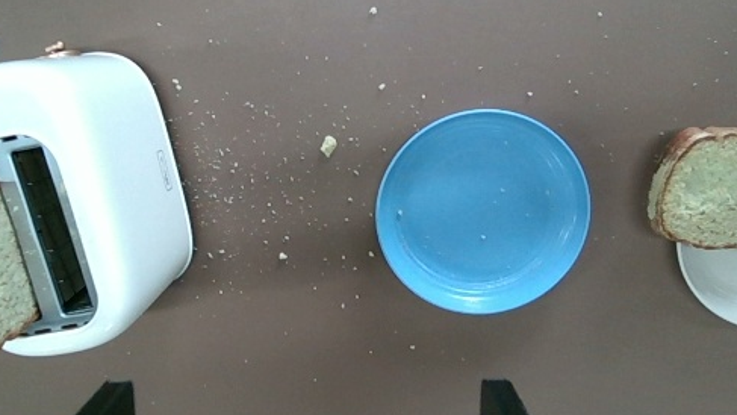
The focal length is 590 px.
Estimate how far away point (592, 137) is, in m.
0.544
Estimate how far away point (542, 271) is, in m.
0.558
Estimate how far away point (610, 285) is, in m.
0.573
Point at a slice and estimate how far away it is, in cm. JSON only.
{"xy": [727, 185], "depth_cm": 50.3}
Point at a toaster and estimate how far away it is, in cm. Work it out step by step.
Location: (67, 129)
Edge pixels: (17, 61), (102, 343)
Size in pixels = √((102 − 17)² + (343 − 61)²) = 295 px
True size ≈ 21.3 cm
Depth = focal length × true size ÷ size in pixels = 590 × 21.3 ÷ 295 = 42.6 cm
